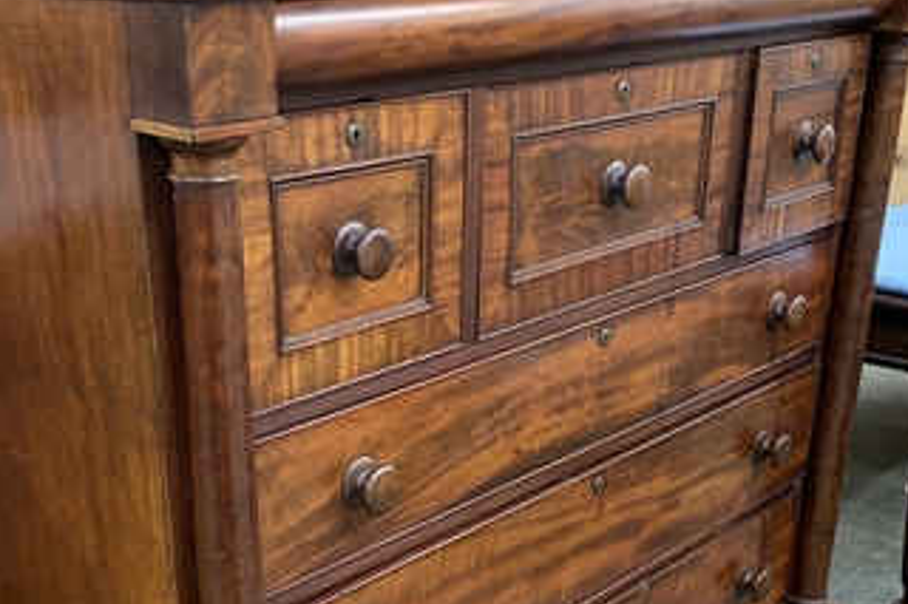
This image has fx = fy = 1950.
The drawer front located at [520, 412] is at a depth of 7.5 feet.
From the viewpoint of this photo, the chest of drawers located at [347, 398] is 6.7 feet away.
